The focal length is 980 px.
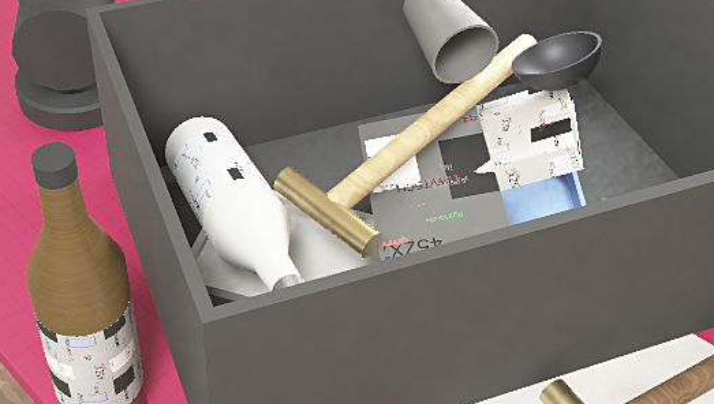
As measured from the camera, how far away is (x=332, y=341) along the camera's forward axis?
29.15 inches

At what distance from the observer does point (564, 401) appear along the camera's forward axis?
0.87 metres

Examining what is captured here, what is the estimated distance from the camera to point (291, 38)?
1031mm

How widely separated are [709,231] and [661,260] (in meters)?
0.04

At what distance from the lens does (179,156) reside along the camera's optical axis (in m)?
0.99

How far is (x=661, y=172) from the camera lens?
3.681 feet

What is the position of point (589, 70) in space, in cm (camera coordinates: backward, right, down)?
(-96.8, 22.3, -12.8)

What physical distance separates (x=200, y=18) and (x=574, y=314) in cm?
45.2

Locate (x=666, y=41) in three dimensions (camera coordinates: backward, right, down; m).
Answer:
(-1.075, 0.330, -0.172)

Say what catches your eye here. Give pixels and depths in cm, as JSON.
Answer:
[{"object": "cup", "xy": [444, 21], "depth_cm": 95.9}, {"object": "bowl", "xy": [556, 59], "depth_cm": 103.1}, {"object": "book", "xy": [434, 187], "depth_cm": 94.4}, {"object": "hammer", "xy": [391, 159], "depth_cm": 92.9}]

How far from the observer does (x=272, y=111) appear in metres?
1.09

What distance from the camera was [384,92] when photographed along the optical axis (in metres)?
1.14

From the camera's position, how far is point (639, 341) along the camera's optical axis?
0.94m
